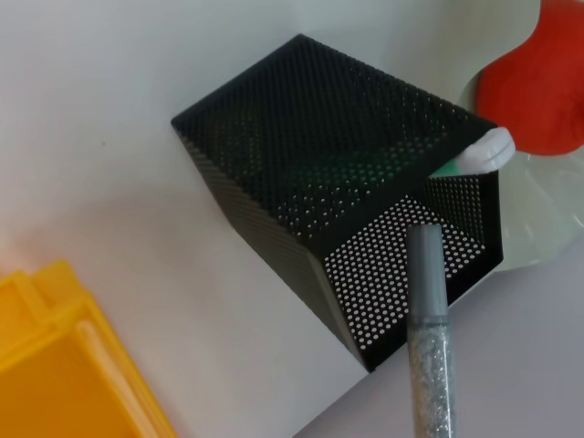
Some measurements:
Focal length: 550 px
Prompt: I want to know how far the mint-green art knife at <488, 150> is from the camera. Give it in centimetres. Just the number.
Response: 16.6

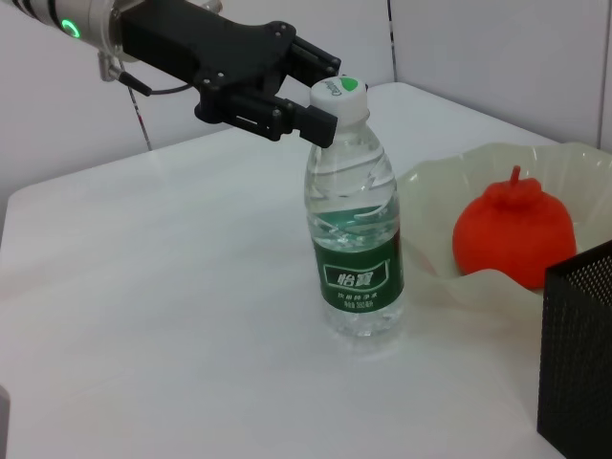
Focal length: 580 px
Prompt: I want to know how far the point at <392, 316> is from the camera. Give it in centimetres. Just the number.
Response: 41.4

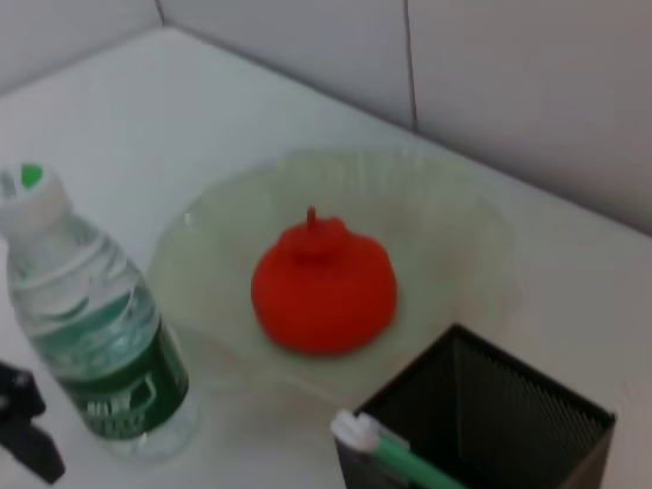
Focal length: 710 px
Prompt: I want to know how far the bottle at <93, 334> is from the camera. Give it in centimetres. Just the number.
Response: 32.4

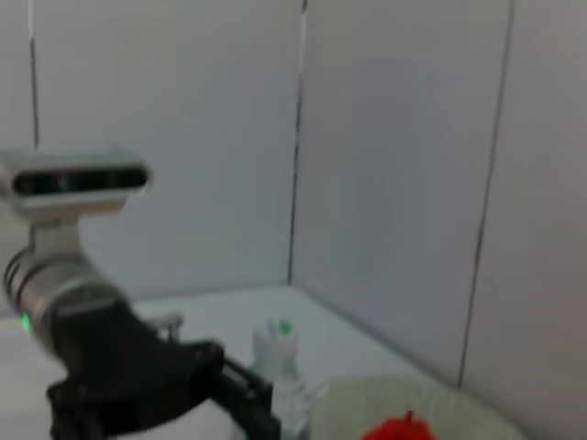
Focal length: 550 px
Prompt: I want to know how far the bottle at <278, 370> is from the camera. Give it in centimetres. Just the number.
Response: 39.6

